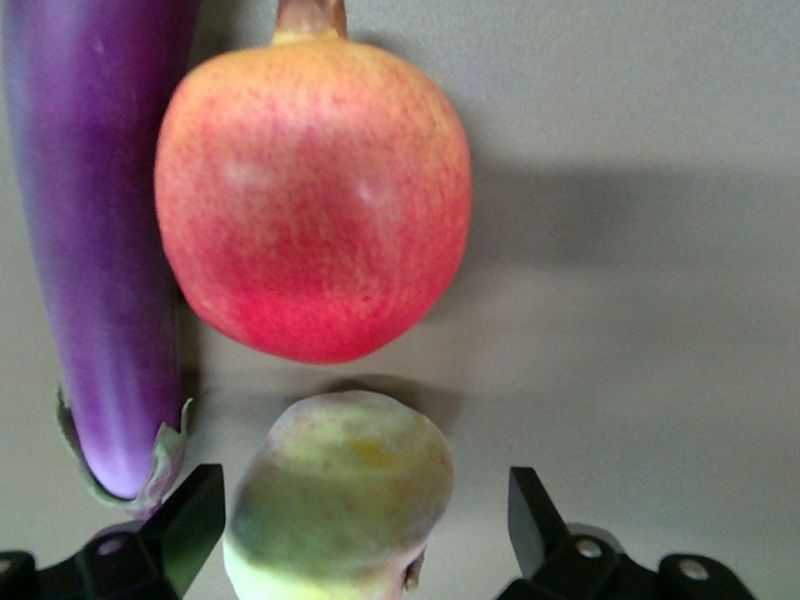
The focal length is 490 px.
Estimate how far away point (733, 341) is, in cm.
16.8
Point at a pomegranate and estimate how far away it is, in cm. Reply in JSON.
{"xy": [315, 181], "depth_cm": 8.7}
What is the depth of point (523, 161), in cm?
15.0
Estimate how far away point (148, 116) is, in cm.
12.5
